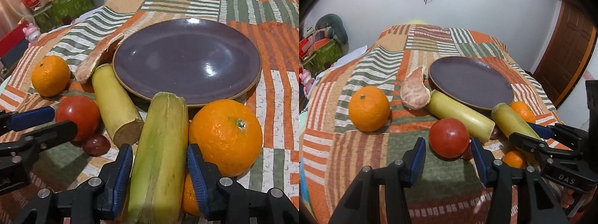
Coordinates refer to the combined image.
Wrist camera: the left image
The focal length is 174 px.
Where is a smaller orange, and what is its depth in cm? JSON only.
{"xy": [190, 198], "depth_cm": 9.4}
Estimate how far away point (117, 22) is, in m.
0.359
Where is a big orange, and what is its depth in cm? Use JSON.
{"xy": [225, 136], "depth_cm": 11.3}
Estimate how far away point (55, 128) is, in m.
0.123
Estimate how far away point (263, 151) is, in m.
0.137
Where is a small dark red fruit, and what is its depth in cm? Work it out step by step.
Location: (95, 144)
Edges: (90, 137), (102, 155)
Span in the image = √((102 − 90)² + (155 − 137)²) = 22 px
Physical span ≈ 2.1 cm
Depth = focal length × physical span / span in the image = 174 × 2.1 / 22 = 16.6 cm
